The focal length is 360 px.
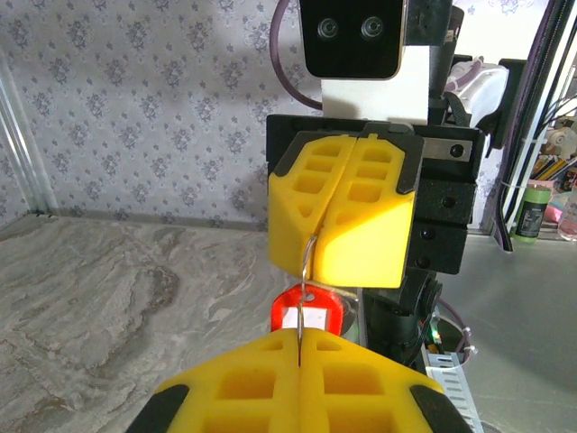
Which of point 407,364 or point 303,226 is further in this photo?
point 407,364

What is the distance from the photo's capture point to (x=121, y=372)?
1.431 ft

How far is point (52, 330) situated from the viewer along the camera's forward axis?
491 millimetres

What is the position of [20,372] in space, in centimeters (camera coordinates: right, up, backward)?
(-33.7, -19.1, -43.2)

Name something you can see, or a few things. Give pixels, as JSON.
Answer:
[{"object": "red oblong plastic keyring", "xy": [305, 313]}]

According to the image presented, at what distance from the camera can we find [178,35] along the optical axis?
639mm

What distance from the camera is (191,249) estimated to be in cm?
67.0

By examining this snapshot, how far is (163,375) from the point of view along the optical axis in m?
0.43

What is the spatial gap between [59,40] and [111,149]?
219 mm

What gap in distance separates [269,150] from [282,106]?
533mm

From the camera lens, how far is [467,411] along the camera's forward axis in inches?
15.71

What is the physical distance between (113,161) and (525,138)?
32.36 inches

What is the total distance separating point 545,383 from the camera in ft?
1.41

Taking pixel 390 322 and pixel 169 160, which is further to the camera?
pixel 169 160

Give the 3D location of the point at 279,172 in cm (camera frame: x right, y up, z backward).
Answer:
(-0.5, 1.6, -12.6)

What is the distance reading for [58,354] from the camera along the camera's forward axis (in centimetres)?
45.6

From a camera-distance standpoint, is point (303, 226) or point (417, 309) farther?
point (417, 309)

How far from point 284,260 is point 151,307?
48.8cm
